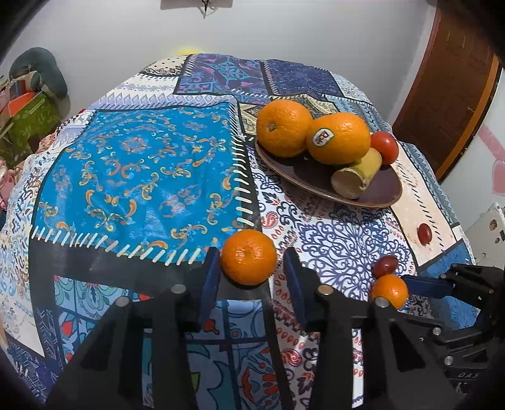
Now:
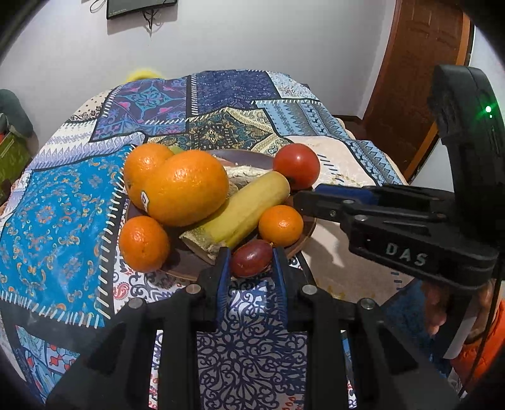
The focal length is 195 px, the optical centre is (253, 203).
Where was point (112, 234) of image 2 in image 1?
[246, 170]
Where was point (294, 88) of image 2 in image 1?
[353, 90]
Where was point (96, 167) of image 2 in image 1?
[189, 116]
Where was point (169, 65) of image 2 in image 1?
[219, 49]
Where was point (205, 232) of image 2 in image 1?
[359, 170]
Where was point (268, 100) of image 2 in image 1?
[335, 96]
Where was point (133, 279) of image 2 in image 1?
[279, 209]
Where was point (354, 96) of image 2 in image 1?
[384, 106]
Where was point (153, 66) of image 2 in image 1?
[202, 47]
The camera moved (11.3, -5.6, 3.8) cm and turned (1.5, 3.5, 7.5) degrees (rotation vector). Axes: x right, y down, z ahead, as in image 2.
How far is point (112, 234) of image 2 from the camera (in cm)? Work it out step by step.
Match in image 1: (246, 170)
Lens distortion: too large to triangulate
Depth by eye ≈ 15.0 cm
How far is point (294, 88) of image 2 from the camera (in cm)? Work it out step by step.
Match in image 1: (353, 90)
Lens distortion: too large to triangulate
Depth by eye ≈ 43.1 cm
